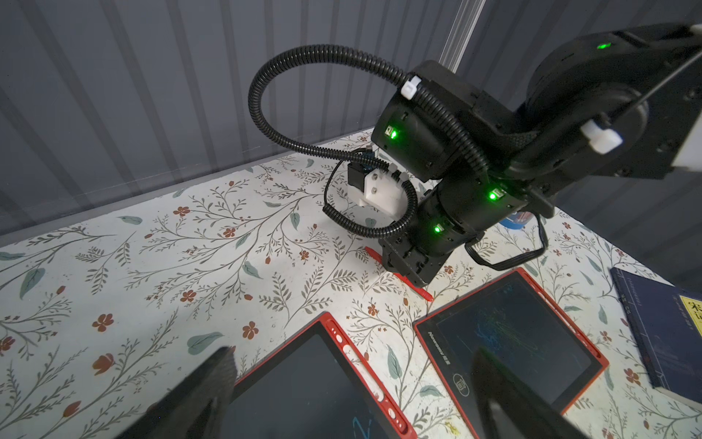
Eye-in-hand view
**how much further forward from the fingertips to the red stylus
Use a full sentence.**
Ignoring sideways offset, the red stylus is ahead of the fingertips along the approach axis by 0.182 meters.

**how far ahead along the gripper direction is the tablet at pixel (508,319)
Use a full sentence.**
The fingertips would draw level with the tablet at pixel (508,319) after a forward move of 0.174 meters.

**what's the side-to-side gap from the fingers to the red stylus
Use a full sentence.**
The lateral shift required before the jaws line up with the red stylus is 0.105 meters to the right.

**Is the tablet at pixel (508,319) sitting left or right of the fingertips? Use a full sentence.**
With the gripper as reference, the tablet at pixel (508,319) sits to the right.

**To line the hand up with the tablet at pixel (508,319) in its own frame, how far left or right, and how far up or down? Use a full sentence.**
In the gripper's frame, pointing the fingers straight at the tablet at pixel (508,319) calls for a shift of 0.210 meters to the right and 0.173 meters down.

